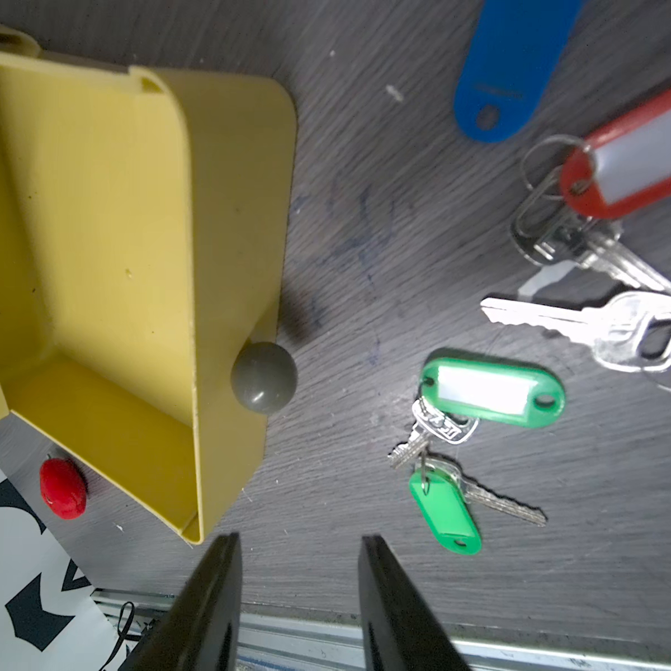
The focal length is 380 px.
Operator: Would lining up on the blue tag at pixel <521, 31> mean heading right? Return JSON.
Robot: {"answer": true}
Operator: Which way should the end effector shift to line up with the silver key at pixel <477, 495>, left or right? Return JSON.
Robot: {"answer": "right"}
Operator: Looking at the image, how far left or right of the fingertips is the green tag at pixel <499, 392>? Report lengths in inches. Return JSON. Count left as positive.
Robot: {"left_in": -2.7}
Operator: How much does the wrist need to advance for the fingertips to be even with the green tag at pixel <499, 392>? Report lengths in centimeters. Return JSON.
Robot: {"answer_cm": 5.4}
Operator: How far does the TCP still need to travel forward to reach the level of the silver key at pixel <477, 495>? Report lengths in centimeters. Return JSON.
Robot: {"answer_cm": 5.8}
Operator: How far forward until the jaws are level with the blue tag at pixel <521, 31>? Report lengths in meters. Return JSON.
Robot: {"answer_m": 0.055}
